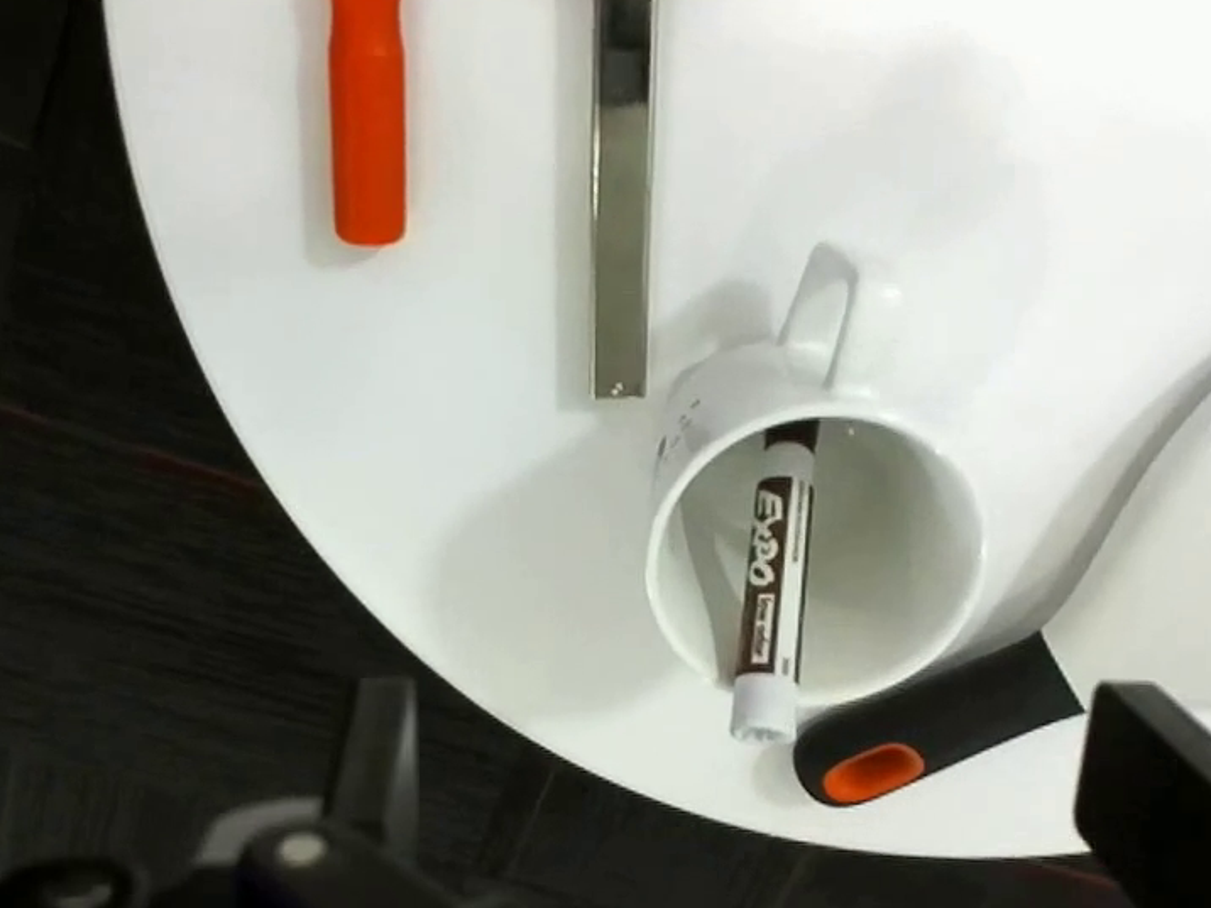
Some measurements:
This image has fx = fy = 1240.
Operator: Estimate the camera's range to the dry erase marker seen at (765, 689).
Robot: Close to 33.6 centimetres.
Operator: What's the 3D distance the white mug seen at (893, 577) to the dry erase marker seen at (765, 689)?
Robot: 7.2 centimetres
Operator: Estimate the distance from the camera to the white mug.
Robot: About 38.0 centimetres from the camera.
